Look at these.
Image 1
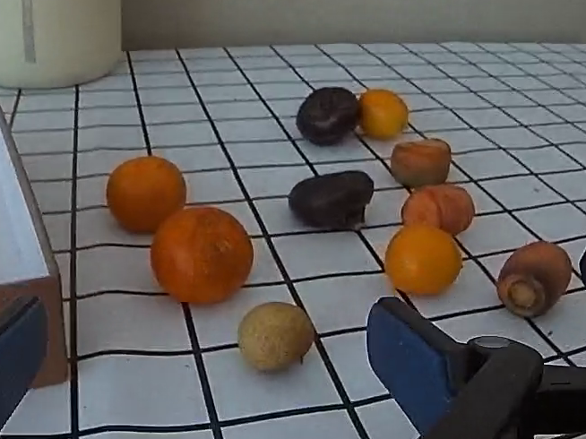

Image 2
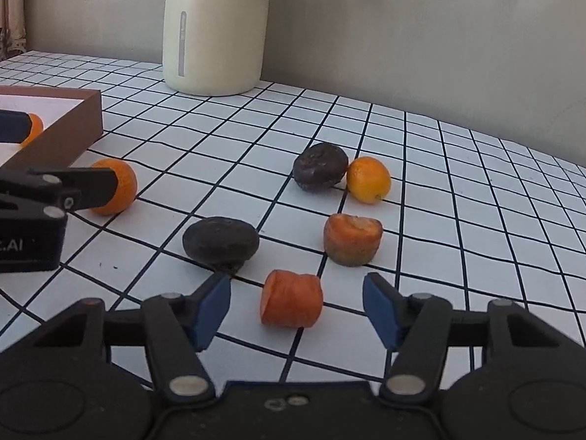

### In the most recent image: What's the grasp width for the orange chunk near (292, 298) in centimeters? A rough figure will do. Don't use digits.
three centimetres

